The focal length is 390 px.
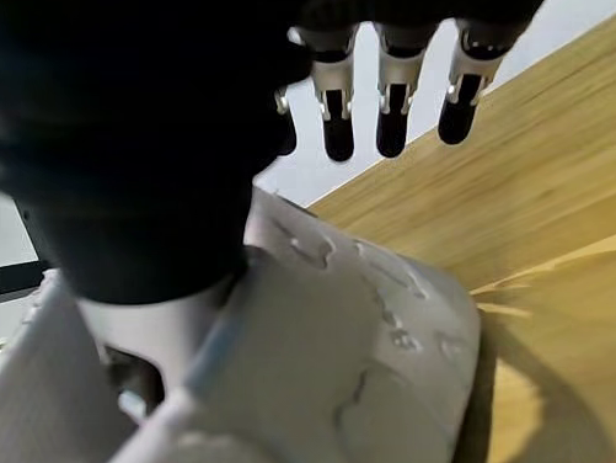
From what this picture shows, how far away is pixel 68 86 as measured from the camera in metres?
0.04

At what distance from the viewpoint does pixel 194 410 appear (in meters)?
0.05

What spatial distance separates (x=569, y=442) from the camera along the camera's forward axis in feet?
0.20

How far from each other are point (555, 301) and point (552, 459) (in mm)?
61

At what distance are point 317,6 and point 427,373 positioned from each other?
70mm

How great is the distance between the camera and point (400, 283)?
9.3 centimetres

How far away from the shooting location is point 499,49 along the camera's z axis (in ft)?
0.29

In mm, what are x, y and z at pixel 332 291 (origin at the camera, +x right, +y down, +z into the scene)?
(5, 11, 73)

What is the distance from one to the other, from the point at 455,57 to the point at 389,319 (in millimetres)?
73

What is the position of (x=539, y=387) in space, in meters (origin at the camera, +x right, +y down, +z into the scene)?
(0.046, 0.031, 0.077)

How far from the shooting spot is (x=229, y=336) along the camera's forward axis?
0.06 m

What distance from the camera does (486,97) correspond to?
0.501 ft

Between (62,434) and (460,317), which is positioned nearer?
(62,434)

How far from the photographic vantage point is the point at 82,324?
70 mm

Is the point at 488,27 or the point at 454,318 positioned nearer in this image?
the point at 488,27

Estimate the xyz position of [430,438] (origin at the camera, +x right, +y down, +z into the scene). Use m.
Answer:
(0.022, 0.036, 0.068)

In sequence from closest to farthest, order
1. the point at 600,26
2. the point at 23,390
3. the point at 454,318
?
the point at 23,390
the point at 454,318
the point at 600,26

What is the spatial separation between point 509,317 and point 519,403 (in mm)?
43

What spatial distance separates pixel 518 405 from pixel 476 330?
1.18 inches

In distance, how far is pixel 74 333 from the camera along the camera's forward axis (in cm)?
6.8

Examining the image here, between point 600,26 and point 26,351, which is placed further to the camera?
point 600,26

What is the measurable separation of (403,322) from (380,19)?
61 millimetres

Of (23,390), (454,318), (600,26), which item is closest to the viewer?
(23,390)
